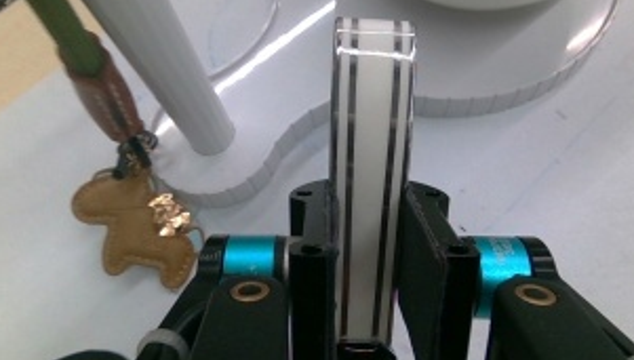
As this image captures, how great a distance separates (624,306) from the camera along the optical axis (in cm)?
17.3

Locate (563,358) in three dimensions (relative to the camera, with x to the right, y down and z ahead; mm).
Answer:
(31, 22, 56)

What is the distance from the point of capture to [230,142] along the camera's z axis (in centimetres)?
19.7

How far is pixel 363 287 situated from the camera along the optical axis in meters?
0.103

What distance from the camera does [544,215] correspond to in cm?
18.9

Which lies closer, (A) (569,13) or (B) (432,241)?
(B) (432,241)

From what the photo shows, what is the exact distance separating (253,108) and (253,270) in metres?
0.132

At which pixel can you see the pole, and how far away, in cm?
(152, 45), 13.6 cm

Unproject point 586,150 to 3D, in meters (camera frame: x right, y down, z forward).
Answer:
(0.118, -0.013, 0.198)

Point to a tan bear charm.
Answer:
(131,232)

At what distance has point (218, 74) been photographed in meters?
0.211

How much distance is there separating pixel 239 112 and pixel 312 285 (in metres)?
0.138

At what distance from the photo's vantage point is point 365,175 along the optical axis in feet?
0.311

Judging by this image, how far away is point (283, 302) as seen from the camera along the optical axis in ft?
0.223

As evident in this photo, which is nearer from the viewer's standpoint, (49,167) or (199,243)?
(199,243)

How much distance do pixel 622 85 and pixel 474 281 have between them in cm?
18.4

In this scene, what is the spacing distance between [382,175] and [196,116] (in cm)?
10.0

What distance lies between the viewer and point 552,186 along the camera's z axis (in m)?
0.194

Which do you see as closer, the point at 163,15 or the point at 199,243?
the point at 163,15
